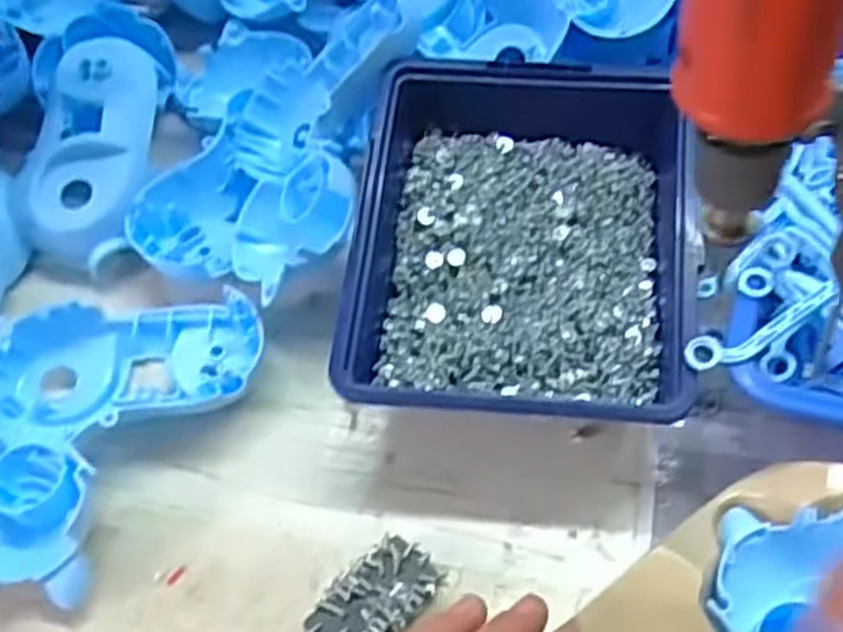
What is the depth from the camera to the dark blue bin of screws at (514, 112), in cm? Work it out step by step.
Edge pixels: (343, 280), (693, 280)
Physical span across the line of sight ≈ 15.9 cm
Span in pixels = 693 - 343 = 350 px
Focal length ≈ 860 px
Depth = focal length * physical span / span in pixels = 860 * 15.9 / 350 = 39.1 cm
